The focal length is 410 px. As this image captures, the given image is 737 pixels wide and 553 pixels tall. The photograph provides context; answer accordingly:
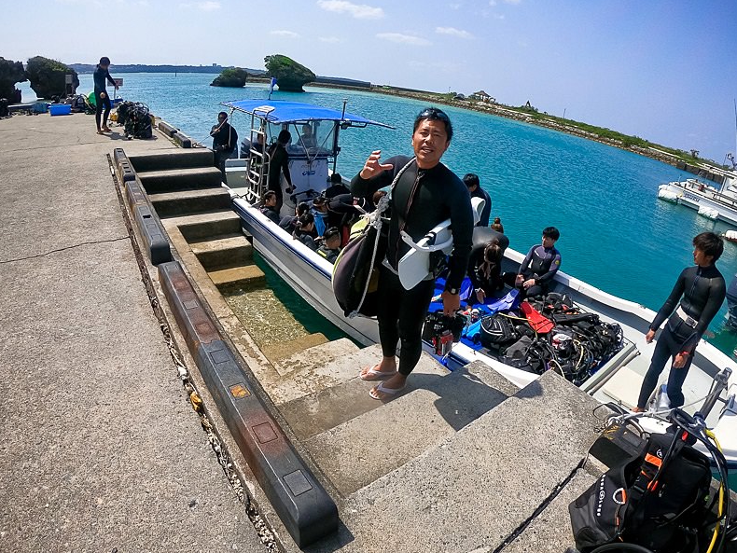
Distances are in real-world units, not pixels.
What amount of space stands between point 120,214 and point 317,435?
178 inches

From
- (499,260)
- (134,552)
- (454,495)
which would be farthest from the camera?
(499,260)

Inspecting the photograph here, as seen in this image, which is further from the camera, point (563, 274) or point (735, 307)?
point (735, 307)

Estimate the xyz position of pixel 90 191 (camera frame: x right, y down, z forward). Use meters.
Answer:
(-4.19, -1.29, 6.23)

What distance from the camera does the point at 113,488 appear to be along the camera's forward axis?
2056 mm

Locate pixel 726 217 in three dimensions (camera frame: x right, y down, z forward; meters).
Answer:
(22.46, -3.70, 25.34)

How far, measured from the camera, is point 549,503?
7.07 feet

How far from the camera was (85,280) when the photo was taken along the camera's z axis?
3882mm

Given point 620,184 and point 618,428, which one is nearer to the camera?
point 618,428

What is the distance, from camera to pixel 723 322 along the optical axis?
35.8 ft

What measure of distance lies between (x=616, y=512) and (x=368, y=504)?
1119 millimetres

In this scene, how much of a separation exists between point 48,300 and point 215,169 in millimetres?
5391

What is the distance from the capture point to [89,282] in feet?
12.7

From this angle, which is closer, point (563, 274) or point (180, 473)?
point (180, 473)

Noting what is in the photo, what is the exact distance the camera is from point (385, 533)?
1932 mm

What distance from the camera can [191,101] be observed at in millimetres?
44852

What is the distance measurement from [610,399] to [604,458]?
2.99 metres

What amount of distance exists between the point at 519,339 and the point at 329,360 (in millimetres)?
2694

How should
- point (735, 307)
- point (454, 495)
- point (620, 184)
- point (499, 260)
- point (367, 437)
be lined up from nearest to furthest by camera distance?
point (454, 495) → point (367, 437) → point (499, 260) → point (735, 307) → point (620, 184)

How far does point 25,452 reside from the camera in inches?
87.1

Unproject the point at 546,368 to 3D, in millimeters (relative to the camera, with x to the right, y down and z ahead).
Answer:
(2136, 1105, 4892)

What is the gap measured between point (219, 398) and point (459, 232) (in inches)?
71.6

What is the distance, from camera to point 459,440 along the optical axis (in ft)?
8.03
